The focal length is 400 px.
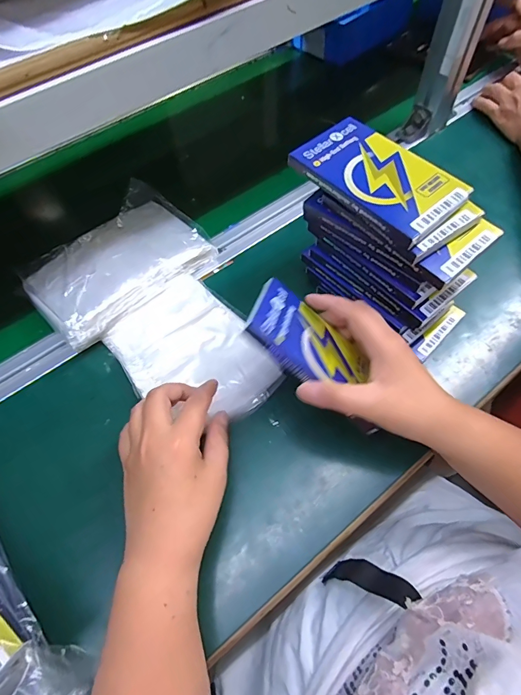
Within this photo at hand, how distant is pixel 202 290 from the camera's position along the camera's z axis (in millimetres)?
439

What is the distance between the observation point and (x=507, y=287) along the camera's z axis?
43.1cm

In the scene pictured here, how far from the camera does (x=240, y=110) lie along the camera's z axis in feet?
2.75

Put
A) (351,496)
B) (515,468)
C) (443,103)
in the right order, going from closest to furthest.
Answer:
(515,468) → (351,496) → (443,103)

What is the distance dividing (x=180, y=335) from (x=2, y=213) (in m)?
0.59

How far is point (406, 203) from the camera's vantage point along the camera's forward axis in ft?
1.02

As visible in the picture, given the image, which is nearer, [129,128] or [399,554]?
[399,554]

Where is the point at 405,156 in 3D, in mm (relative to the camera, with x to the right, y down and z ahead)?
(123, -162, 336)

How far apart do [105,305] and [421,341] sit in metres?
0.32

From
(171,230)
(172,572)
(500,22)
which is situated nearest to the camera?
(172,572)

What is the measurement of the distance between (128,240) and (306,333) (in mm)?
244

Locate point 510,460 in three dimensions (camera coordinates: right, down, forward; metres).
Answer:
(0.189, 0.086, 0.299)

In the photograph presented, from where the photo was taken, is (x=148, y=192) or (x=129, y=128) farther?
(x=129, y=128)

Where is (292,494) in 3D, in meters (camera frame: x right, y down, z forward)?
(0.027, 0.127, 0.339)

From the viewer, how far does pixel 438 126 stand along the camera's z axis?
0.57m

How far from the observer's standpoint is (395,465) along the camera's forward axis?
1.123ft

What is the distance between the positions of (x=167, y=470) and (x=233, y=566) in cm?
10.8

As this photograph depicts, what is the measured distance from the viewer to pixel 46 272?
0.42 m

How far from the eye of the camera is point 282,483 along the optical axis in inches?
13.55

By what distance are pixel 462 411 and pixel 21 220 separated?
840 millimetres

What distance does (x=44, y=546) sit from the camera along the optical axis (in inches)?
13.02

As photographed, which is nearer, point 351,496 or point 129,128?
point 351,496

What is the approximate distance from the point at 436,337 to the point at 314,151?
21.1 centimetres
